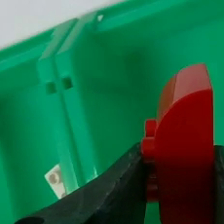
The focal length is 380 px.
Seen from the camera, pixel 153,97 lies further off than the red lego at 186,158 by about 147 millimetres.
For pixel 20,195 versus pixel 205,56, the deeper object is pixel 20,195.
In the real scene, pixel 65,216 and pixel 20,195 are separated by 245 millimetres, point to point.
